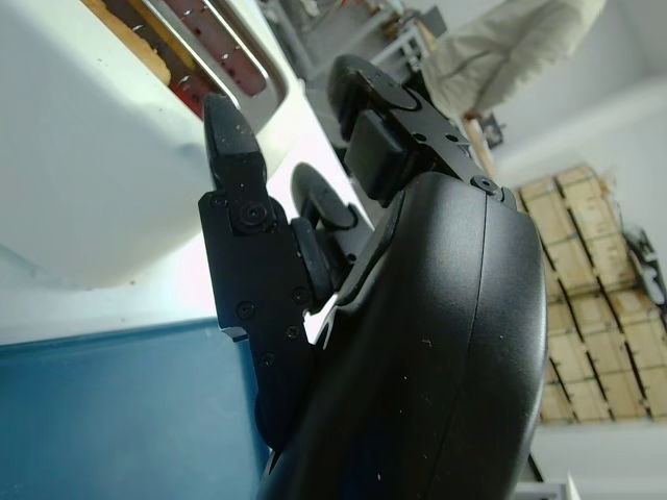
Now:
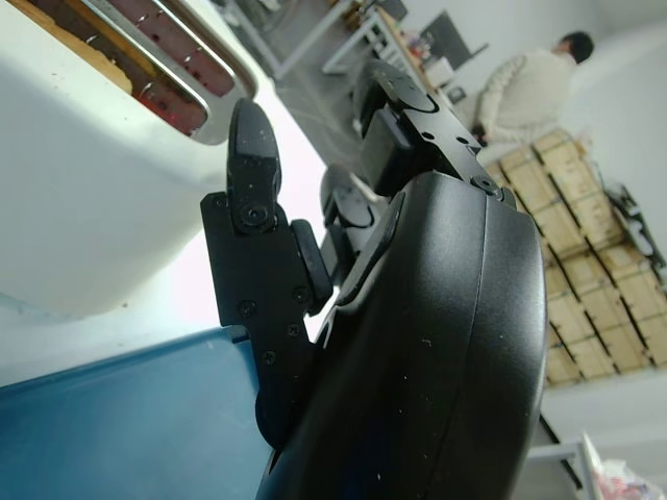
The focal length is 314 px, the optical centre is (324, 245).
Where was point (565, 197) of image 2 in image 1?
[582, 234]
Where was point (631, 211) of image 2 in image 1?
[647, 257]
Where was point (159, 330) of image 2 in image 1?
[161, 311]
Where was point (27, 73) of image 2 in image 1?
[74, 55]
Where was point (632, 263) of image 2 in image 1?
[641, 309]
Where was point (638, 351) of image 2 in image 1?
[636, 400]
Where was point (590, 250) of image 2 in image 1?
[600, 291]
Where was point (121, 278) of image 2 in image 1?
[133, 257]
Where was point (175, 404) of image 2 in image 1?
[166, 385]
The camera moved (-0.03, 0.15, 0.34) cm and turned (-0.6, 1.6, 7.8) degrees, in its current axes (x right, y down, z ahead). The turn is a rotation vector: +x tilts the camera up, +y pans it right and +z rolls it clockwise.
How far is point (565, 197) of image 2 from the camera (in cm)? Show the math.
In image 1: (582, 234)
Lens distortion: small
Corrected for the turn = (582, 234) rotated by (0.6, -1.6, -7.8) degrees = (564, 197)
Shift in x = 564 - 565 = -1 px, too small to triangulate
Depth ~ 242.8 cm
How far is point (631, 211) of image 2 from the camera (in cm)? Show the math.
In image 1: (647, 257)
Lens distortion: too large to triangulate
Depth ~ 219.1 cm
